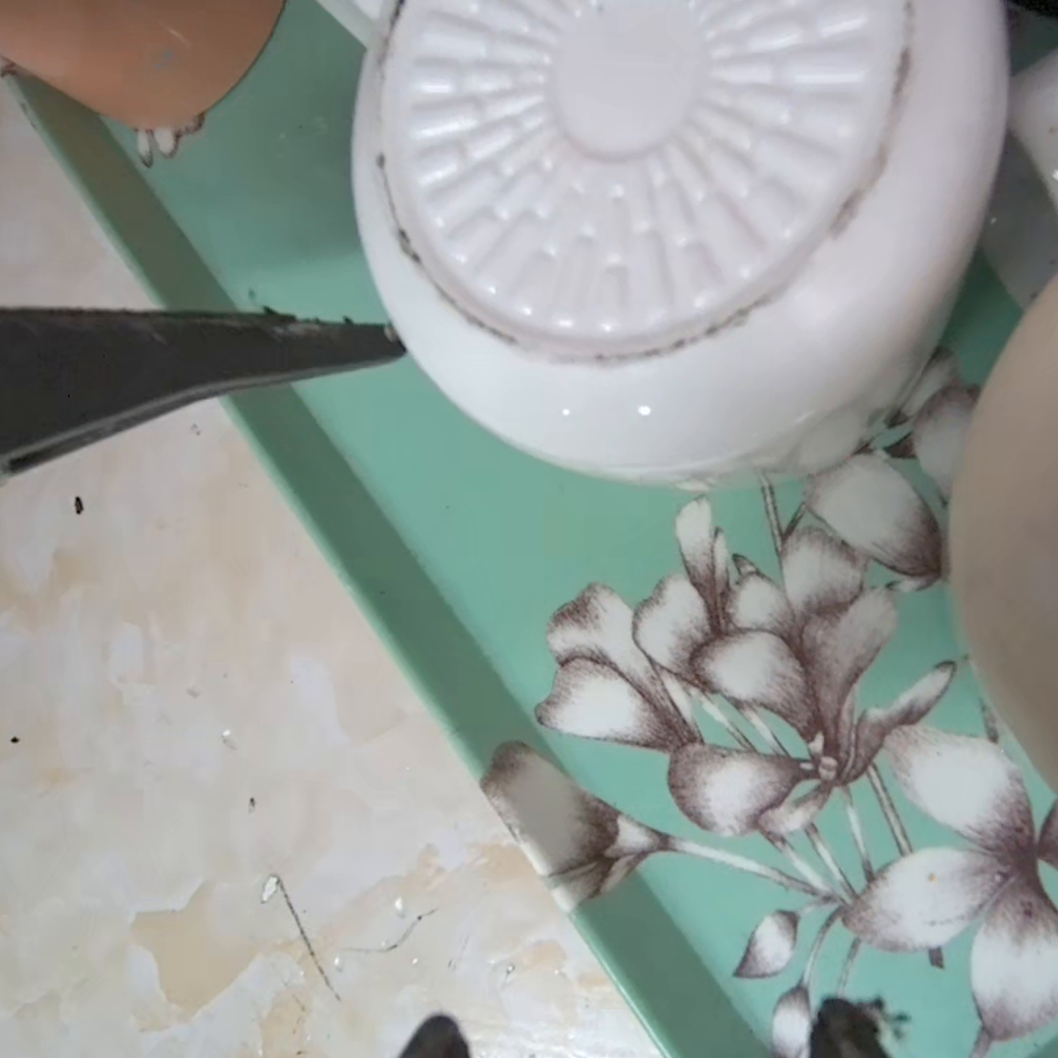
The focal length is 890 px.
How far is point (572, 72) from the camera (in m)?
0.112
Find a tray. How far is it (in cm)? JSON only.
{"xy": [611, 635], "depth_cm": 20.4}
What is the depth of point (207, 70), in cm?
24.2
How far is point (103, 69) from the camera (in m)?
0.231
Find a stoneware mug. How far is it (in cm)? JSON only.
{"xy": [682, 125], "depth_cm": 10.7}
